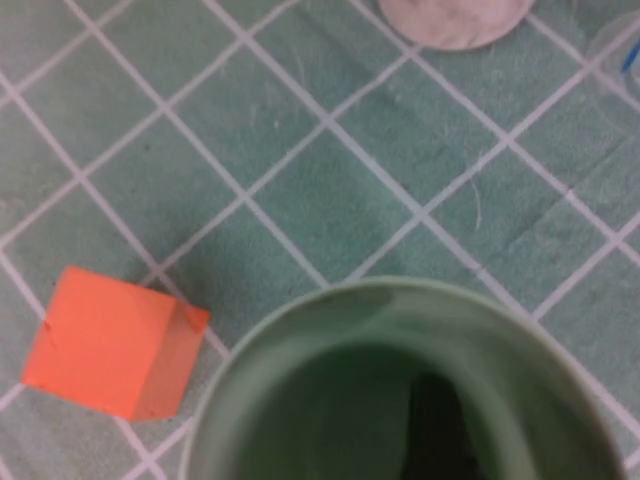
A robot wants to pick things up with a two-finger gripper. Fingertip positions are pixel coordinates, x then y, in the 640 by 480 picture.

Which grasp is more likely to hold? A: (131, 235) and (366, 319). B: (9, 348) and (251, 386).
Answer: B

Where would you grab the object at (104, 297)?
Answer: [[23, 299], [249, 404]]

